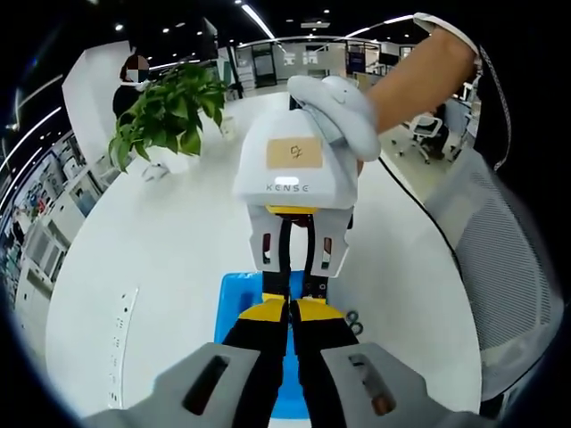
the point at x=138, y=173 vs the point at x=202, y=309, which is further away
the point at x=138, y=173
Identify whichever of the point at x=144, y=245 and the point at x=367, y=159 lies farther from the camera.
the point at x=144, y=245
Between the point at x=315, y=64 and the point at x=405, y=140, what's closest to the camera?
the point at x=405, y=140
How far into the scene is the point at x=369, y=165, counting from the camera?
17.2 in
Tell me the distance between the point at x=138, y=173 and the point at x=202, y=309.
28.5 in
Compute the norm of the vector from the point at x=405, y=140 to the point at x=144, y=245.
110.0 in
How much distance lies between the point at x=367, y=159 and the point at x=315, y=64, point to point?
233.4 in
